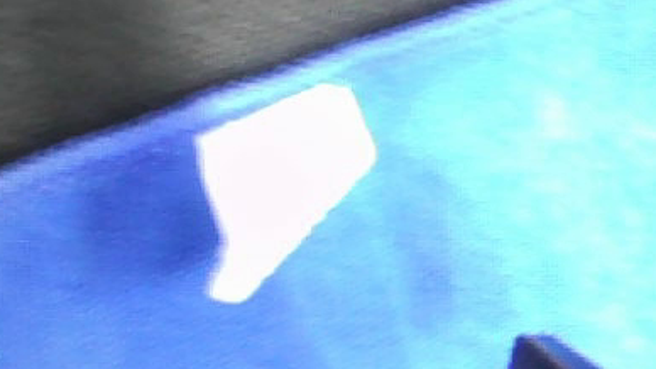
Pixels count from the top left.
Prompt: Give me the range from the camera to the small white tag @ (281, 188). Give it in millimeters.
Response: 135 millimeters

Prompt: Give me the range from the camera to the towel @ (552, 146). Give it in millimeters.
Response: 151 millimeters

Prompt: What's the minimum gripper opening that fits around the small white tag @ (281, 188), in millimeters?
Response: 30 millimeters

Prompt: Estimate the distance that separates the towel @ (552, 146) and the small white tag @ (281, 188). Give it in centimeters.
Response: 5 centimeters

